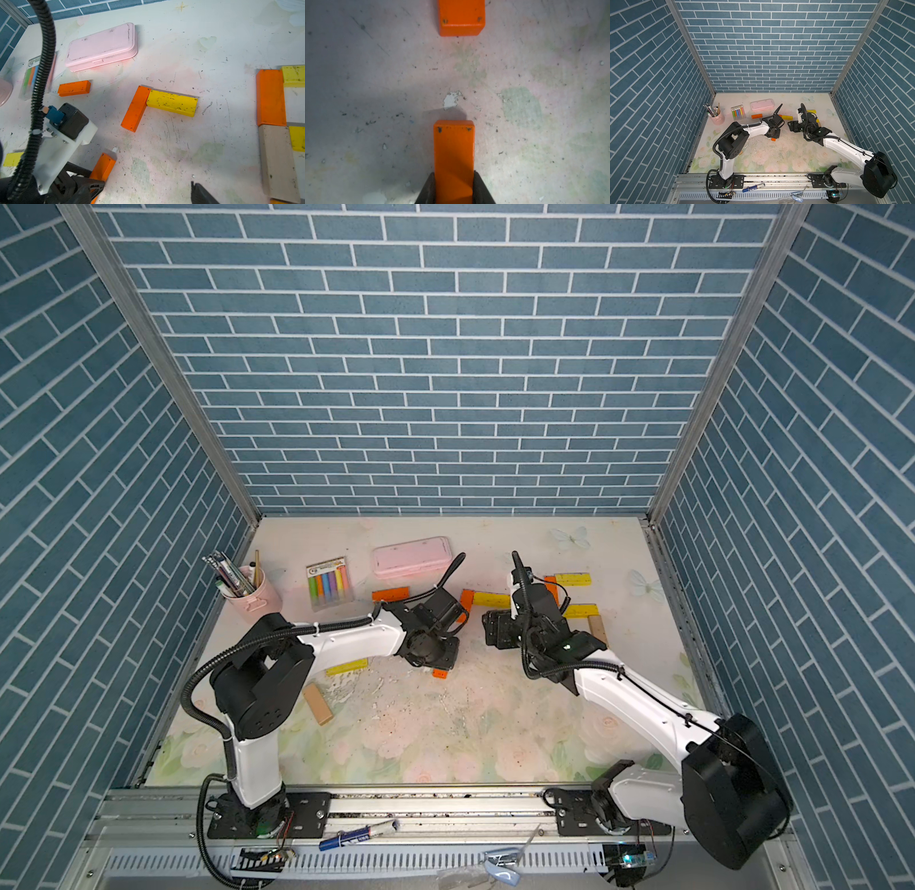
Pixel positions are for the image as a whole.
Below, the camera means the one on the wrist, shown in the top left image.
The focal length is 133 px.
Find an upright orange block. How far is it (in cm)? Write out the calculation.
Position in the image: (270, 97)
Edges: (270, 69), (271, 124)
Apparent size = sqrt((271 - 270)^2 + (124 - 69)^2) = 55 px
Actual size ≈ 8.8 cm
Distance from the camera = focal length * actual size / apparent size = 133 * 8.8 / 55 = 21.3 cm
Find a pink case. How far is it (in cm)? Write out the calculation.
Position in the image: (102, 46)
Edges: (96, 33), (106, 64)
Apparent size = sqrt((106 - 96)^2 + (64 - 33)^2) = 33 px
Actual size ≈ 9.0 cm
Distance from the camera = focal length * actual size / apparent size = 133 * 9.0 / 33 = 36.3 cm
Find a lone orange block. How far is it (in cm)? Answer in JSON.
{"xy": [74, 88], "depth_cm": 34.3}
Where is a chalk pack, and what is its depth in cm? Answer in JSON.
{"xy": [29, 78], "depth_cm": 41.1}
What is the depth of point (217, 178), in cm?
20.0
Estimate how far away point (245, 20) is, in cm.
28.1
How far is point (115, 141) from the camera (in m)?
0.271
